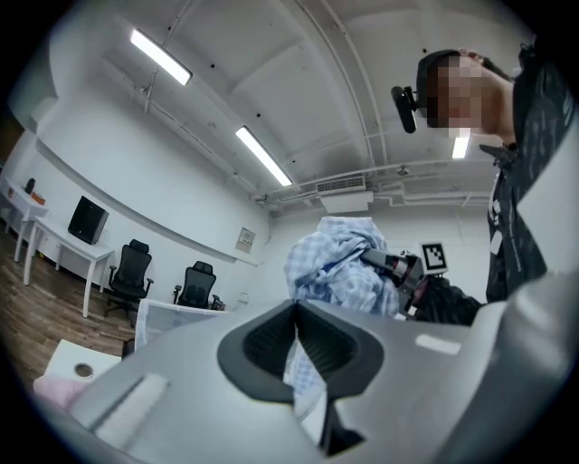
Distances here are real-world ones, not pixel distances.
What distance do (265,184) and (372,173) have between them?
228.1 cm

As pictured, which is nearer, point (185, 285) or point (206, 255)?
point (185, 285)

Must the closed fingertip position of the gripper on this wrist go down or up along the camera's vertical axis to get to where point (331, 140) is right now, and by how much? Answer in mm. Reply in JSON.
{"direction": "up", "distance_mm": 1548}

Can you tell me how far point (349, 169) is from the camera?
2357 mm

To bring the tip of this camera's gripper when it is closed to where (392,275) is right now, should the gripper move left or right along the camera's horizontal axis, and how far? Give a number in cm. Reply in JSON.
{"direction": "right", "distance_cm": 18.5}

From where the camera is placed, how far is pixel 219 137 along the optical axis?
6.779ft

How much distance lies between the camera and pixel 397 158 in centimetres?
190.1

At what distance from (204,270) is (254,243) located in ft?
5.056

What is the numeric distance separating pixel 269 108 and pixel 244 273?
339.7cm

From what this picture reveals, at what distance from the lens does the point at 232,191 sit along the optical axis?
113.65 inches

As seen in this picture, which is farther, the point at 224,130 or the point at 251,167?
the point at 251,167

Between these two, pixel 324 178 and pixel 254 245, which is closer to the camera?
pixel 324 178

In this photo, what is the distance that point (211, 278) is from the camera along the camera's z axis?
198.9 cm

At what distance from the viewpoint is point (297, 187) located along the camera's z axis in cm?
281.2

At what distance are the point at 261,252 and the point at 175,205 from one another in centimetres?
230.8

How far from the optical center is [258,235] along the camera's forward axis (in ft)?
11.545

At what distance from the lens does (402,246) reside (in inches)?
79.10

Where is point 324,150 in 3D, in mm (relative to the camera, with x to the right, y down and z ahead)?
(533, -1403, 2143)

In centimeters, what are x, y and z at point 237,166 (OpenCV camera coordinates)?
(-114.4, -133.4, 251.9)

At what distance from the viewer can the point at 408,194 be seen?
1.775 m

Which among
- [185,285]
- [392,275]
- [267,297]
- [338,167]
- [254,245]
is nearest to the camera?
[392,275]

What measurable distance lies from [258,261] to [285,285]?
3.494 feet

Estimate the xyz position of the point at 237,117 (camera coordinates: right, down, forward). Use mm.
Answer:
(-818, -1668, 1568)

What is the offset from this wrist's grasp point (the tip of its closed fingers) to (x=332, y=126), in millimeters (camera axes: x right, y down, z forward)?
(579, -1645, 1618)

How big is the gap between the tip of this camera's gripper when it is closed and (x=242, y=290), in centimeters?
356.8

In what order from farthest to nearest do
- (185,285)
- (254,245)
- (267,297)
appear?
(254,245) > (267,297) > (185,285)

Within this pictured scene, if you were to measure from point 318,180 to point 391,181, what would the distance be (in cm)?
126.3
